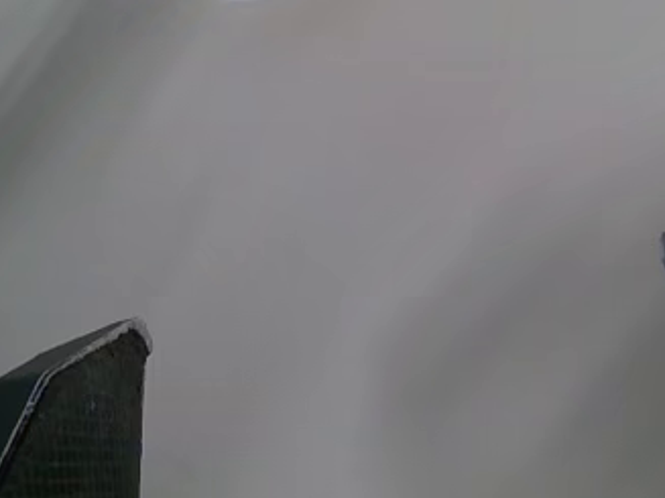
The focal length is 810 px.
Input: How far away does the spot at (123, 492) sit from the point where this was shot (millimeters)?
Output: approx. 88 millimetres
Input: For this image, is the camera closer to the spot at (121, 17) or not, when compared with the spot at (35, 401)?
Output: nope
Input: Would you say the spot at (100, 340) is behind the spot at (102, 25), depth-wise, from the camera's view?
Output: nope
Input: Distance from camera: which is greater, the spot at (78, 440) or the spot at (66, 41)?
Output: the spot at (66, 41)
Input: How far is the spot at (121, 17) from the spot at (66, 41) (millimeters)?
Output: approx. 29 millimetres
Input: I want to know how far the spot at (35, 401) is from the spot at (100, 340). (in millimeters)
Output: approx. 17 millimetres
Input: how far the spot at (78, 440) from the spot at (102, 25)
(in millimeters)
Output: approx. 292 millimetres
